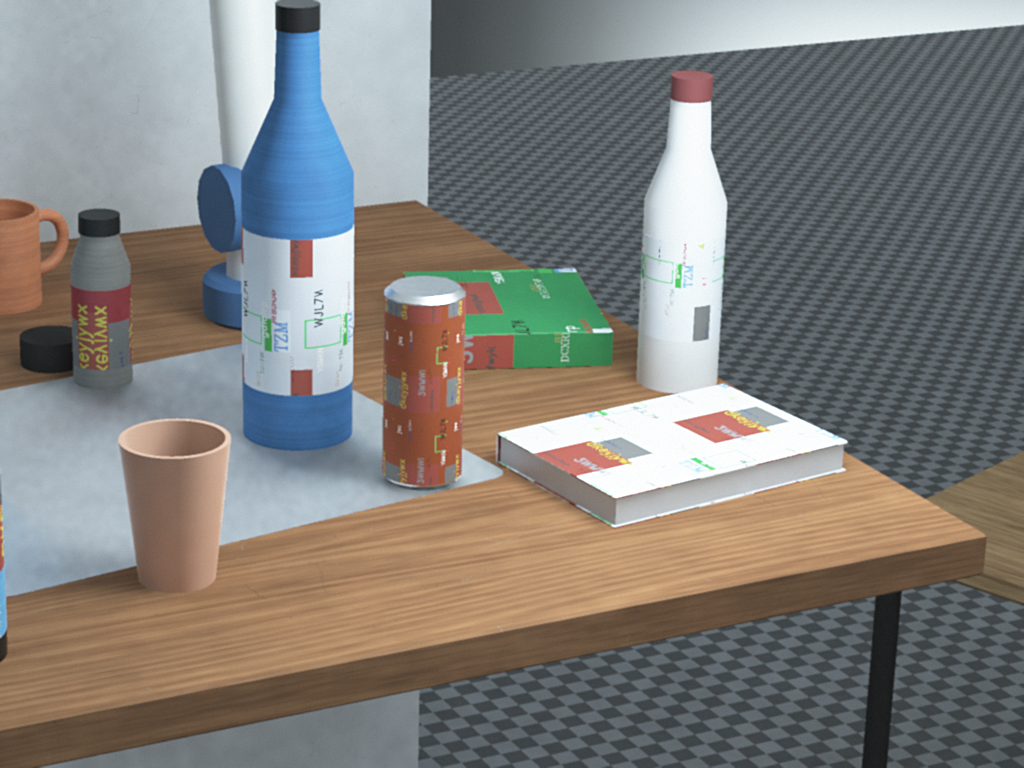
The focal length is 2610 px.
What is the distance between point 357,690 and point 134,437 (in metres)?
0.212

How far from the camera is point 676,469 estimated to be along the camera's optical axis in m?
1.712

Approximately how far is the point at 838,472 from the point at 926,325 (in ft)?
10.627

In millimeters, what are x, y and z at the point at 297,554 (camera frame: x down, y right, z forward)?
(106, -133, 1618)

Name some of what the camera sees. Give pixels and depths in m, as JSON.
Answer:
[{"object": "bottle", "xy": [297, 255], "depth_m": 1.736}, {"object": "book", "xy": [669, 454], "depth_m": 1.737}]

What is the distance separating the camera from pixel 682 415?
5.933 feet

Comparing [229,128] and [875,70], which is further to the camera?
[875,70]

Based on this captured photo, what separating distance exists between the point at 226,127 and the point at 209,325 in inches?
6.12

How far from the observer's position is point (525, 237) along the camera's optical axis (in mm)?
5438

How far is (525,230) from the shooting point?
5.487 metres

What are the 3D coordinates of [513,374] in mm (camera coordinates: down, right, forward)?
(-7, 1, 1943)

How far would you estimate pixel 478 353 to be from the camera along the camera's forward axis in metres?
1.946

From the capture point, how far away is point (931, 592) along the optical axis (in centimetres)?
378.9

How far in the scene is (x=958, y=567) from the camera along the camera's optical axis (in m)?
1.677

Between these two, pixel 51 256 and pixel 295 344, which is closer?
pixel 295 344

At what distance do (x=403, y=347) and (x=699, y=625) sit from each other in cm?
26.9

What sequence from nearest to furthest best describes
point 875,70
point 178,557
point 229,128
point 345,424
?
point 178,557 < point 345,424 < point 229,128 < point 875,70

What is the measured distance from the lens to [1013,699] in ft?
11.379
